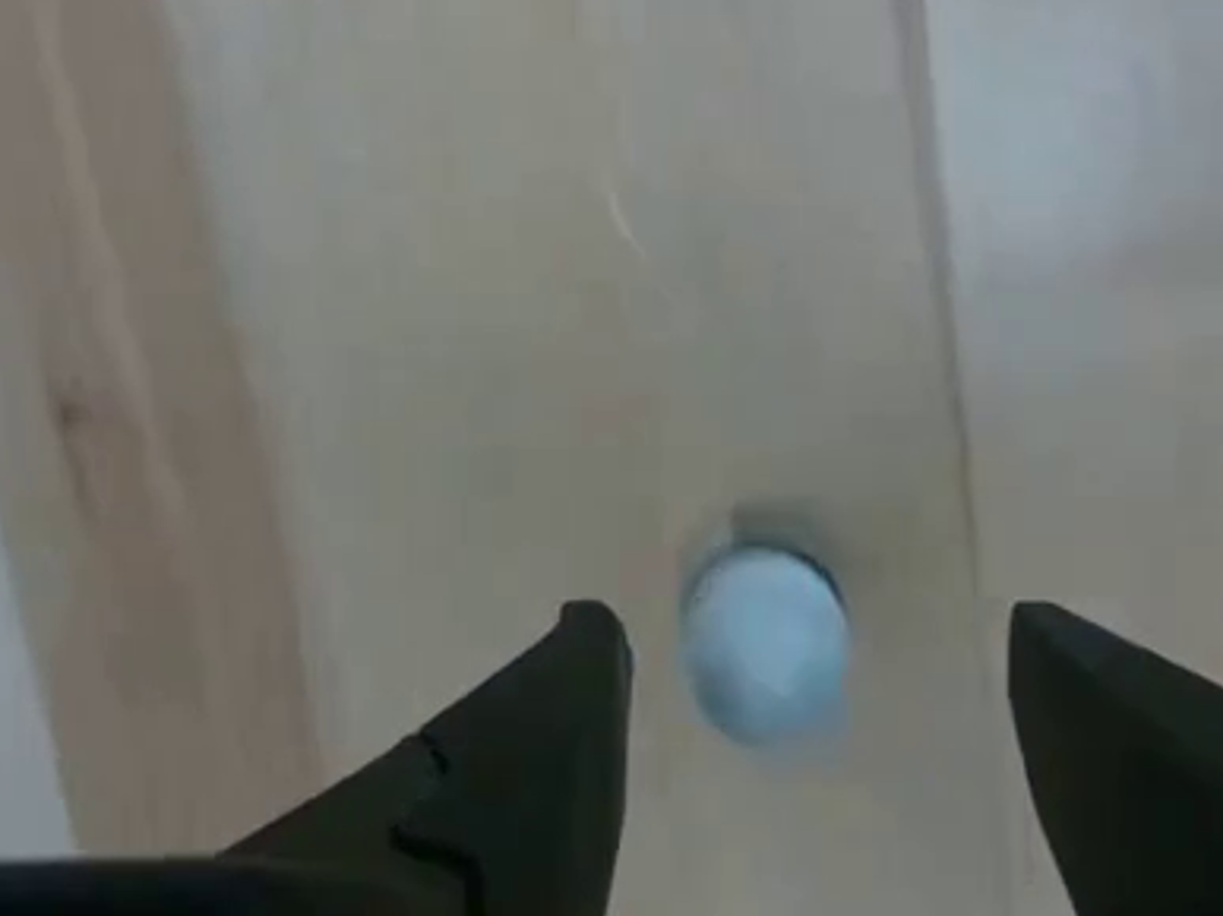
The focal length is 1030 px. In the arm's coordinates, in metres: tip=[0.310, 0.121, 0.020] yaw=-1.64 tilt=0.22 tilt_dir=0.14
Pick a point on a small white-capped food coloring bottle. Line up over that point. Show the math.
Small white-capped food coloring bottle: pixel (763, 642)
Spot straight below the gripper: (821, 636)
Gap right in the image ≈ -0.007 m
Gap up in the image ≈ 0.000 m
Image right, in the arm's axes = (cos(yaw), sin(yaw)) = (cos(-1.64), sin(-1.64)) = (-0.069, -0.998)
Image up, in the arm's axes = (-sin(yaw), cos(yaw)) = (0.998, -0.069)
Move = gap right · image right + gap up · image up = -0.007 · (-0.069, -0.998) + 0.000 · (0.998, -0.069) = (0.000, 0.007) m
New position = tip + move = (0.310, 0.121) + (0.000, 0.007) = (0.310, 0.128) m
Length of the move = √(0.000² + 0.007²) = 0.007 m
Already lined up (within 0.02 m)? 0.007 < 0.02, so yes
